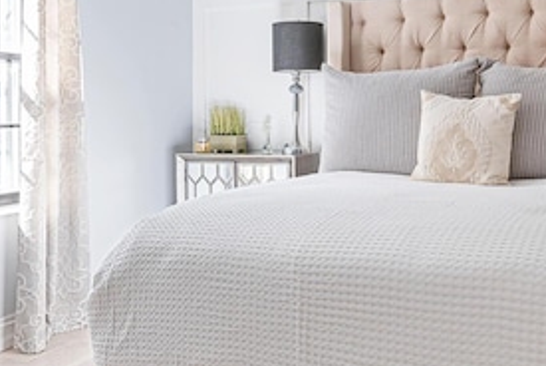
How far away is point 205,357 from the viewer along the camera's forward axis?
1861 mm

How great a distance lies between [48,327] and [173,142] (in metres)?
1.37

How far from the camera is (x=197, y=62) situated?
454cm

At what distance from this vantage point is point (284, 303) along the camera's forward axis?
1.73m

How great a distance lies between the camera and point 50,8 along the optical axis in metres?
3.40

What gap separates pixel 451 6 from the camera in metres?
3.53

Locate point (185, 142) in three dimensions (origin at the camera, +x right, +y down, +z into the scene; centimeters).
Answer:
(-55, -27, 455)

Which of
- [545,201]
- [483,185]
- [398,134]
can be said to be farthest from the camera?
[398,134]

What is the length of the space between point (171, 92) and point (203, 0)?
64cm

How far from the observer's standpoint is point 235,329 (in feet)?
5.95

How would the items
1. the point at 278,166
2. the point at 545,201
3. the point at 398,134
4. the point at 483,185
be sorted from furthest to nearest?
1. the point at 278,166
2. the point at 398,134
3. the point at 483,185
4. the point at 545,201

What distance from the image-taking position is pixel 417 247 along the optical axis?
1.64 m

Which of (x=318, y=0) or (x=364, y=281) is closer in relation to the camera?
(x=364, y=281)

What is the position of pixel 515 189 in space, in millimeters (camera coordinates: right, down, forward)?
(839, 24, 2355)

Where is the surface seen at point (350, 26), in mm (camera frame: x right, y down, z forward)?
(439, -881, 3857)

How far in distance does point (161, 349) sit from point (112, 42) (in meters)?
2.41

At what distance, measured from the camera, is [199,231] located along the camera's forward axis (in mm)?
1965

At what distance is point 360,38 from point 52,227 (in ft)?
6.12

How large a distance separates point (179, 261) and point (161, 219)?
204 millimetres

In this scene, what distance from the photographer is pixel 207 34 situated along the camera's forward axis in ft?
14.8

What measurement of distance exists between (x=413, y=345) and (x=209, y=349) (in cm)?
55

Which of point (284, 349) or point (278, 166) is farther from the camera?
point (278, 166)

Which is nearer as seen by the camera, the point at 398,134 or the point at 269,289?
the point at 269,289
